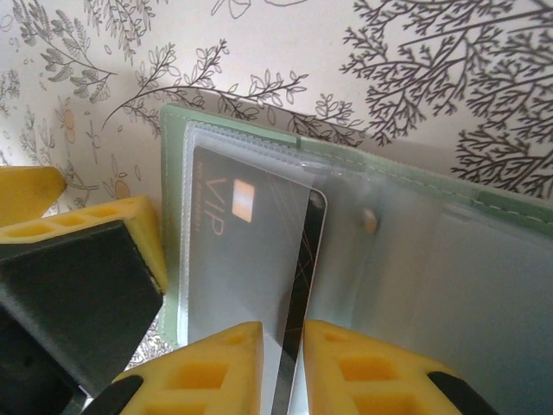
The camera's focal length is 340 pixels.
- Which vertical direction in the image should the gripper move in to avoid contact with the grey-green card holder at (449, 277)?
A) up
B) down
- B
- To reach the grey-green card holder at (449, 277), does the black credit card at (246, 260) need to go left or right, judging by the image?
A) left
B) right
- B
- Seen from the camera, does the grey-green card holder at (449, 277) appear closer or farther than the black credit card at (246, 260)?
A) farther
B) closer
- B
